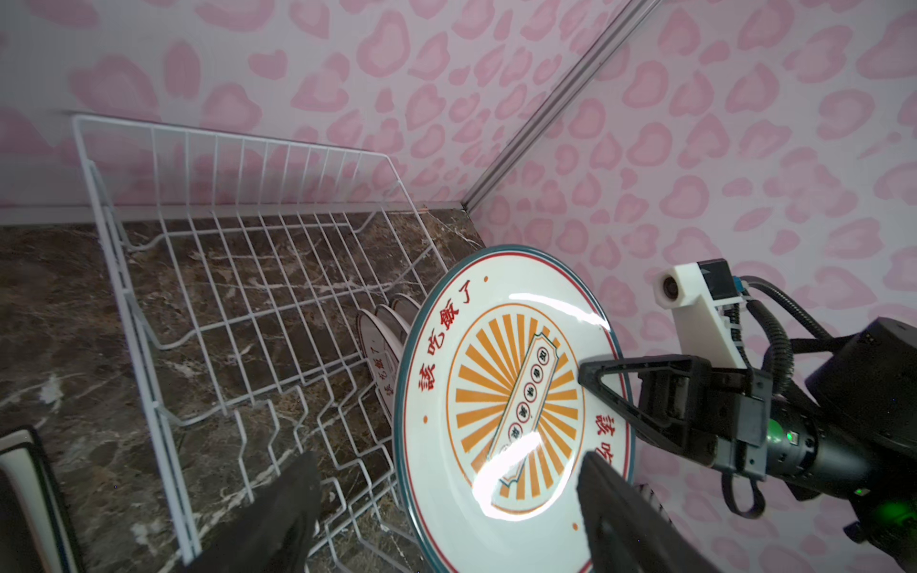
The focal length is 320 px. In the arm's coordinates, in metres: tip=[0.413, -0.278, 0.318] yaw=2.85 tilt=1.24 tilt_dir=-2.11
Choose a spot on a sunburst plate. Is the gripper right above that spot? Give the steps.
Sunburst plate: at (517, 448)
Going straight down, the gripper lands at: (241, 541)
Offset right in the image ≈ 0.108 m
Offset up in the image ≈ 0.037 m
Image right, in the arm's axes = (cos(yaw), sin(yaw)) = (cos(2.85), sin(2.85)) = (-0.958, 0.287)
Image up, in the arm's axes = (-sin(yaw), cos(yaw)) = (-0.287, -0.958)
Move = offset right × image right + offset up × image up = 0.108 × (-0.958, 0.287) + 0.037 × (-0.287, -0.958) = (-0.114, -0.004) m
New position = tip + move = (0.413, -0.278) + (-0.114, -0.004) = (0.299, -0.282) m
Length of the move = √((-0.114)² + (-0.004)²) = 0.114 m
Lined up (within 0.02 m)? 0.114 ≥ 0.02, so no
